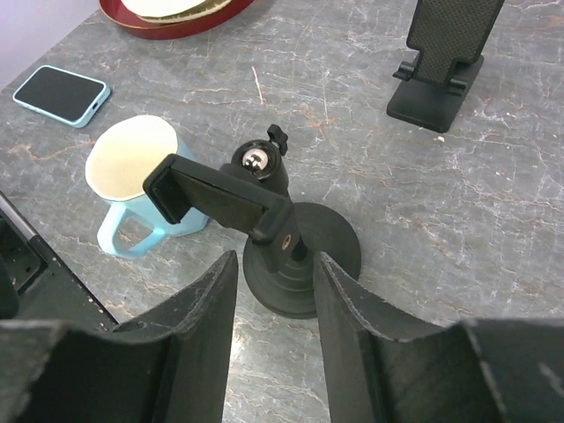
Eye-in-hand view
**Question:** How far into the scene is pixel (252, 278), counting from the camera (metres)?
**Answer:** 0.323m

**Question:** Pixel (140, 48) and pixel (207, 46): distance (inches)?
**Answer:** 4.4in

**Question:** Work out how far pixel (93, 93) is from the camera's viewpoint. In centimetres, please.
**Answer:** 47.8cm

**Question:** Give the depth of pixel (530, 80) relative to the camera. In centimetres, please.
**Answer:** 37.0cm

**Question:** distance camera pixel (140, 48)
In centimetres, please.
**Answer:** 52.0cm

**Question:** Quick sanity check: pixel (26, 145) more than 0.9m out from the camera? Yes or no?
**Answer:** no

